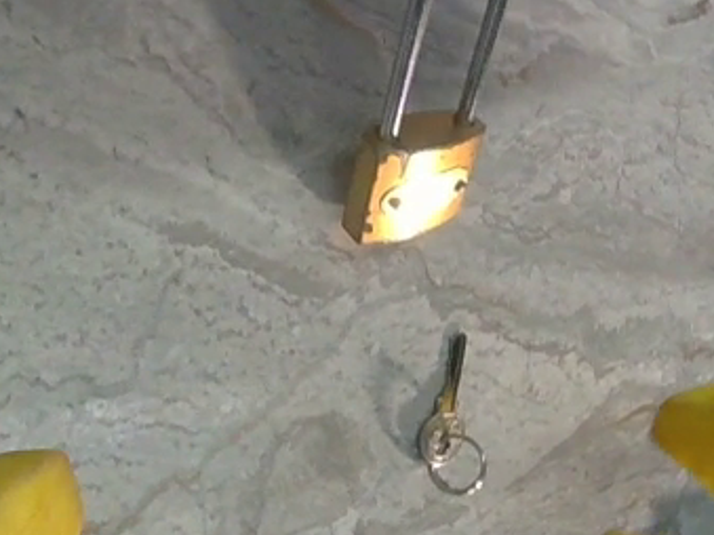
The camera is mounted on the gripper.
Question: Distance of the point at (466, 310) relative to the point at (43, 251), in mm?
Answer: about 107 mm

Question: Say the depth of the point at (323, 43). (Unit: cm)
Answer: about 17.8 cm

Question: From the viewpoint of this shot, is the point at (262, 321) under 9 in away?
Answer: yes

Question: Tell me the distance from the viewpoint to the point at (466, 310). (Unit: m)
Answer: about 0.217 m

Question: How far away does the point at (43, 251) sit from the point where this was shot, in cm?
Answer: about 15.5 cm

